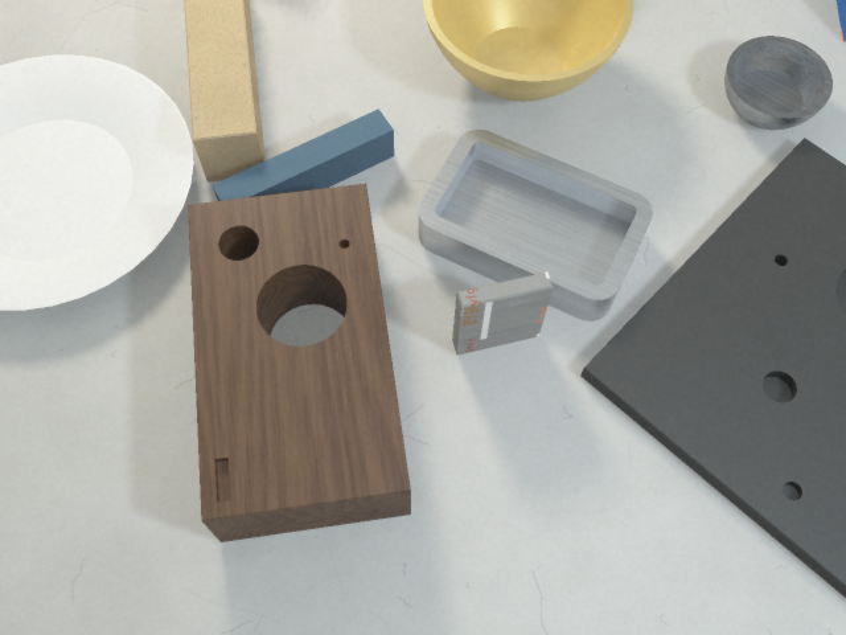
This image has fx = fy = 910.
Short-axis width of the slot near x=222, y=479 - 0.5 cm
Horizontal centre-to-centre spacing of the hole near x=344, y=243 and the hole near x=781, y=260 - 21.5 cm
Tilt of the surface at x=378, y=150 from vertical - 0 degrees
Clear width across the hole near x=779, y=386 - 1.6 cm
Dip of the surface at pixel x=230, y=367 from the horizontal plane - 0 degrees
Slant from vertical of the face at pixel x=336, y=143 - 90 degrees
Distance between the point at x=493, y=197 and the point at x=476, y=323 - 8.8 cm
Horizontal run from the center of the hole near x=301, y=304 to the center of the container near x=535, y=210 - 12.5 cm
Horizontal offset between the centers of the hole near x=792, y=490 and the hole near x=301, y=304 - 23.0 cm
